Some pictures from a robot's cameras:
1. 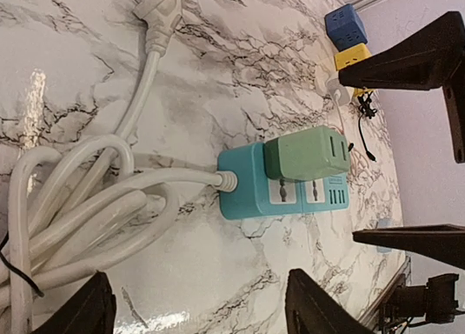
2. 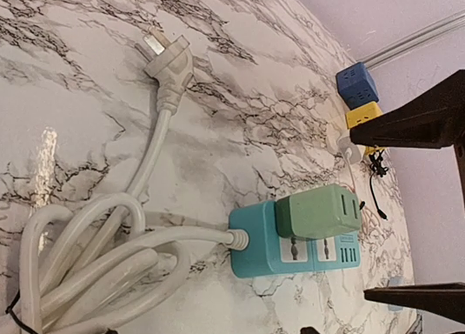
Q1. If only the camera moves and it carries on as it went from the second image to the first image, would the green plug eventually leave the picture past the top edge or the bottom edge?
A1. the top edge

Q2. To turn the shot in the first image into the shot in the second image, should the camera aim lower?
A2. no

